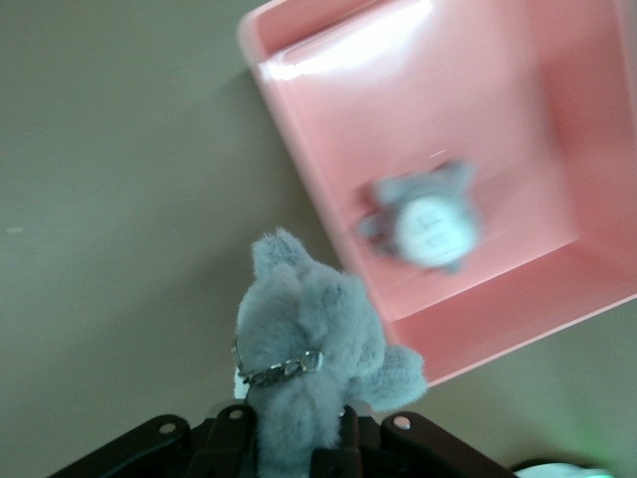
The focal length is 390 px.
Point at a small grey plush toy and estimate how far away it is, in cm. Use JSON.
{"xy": [425, 224], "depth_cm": 32.1}
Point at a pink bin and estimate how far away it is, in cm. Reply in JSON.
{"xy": [379, 89], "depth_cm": 34.9}
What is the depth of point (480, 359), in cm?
33.8
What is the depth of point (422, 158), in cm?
37.2
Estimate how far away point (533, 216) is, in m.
0.400
